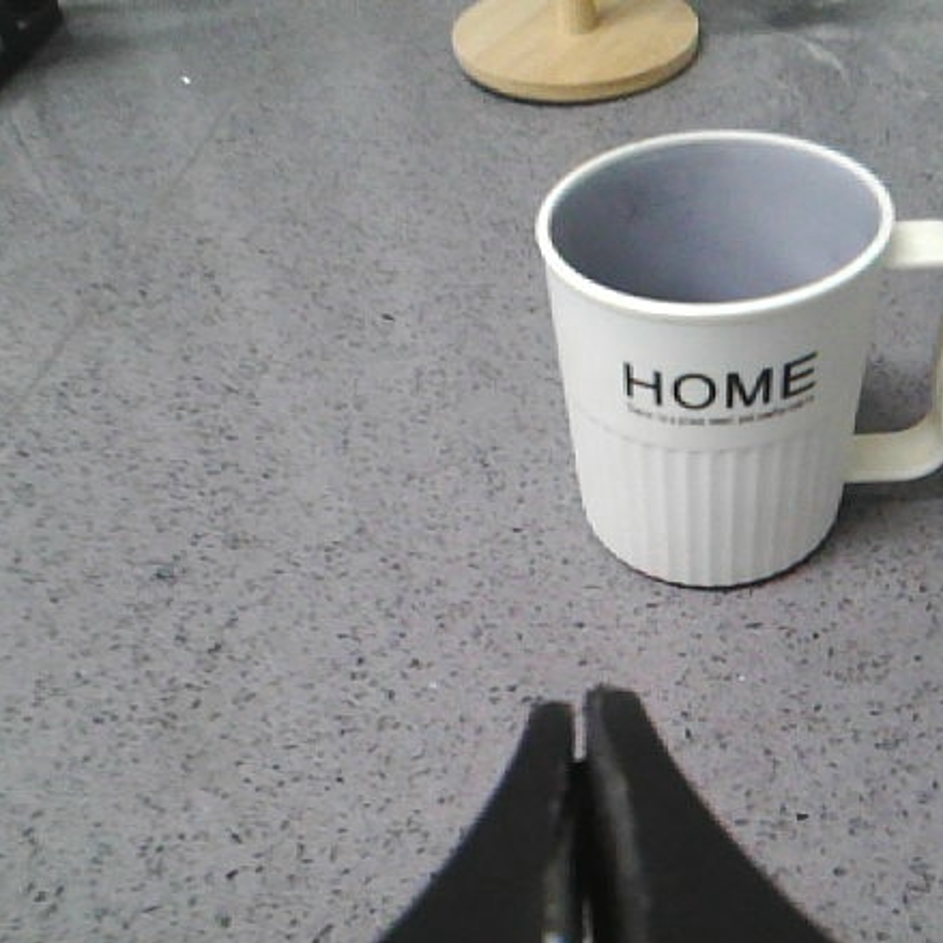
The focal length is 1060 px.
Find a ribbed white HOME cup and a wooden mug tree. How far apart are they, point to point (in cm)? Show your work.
Ribbed white HOME cup: pixel (718, 258), depth ≈ 30.2 cm
Wooden mug tree: pixel (561, 52), depth ≈ 52.4 cm
Gap across the image ≈ 15.7 cm
Depth gap = 52.4 - 30.2 = 22.2 cm
Total distance = sqrt(gap across the image^2 + depth gap^2) = sqrt(15.7^2 + 22.2^2) = 27.2 cm
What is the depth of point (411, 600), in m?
0.297
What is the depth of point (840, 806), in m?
0.244
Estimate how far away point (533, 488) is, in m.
0.326
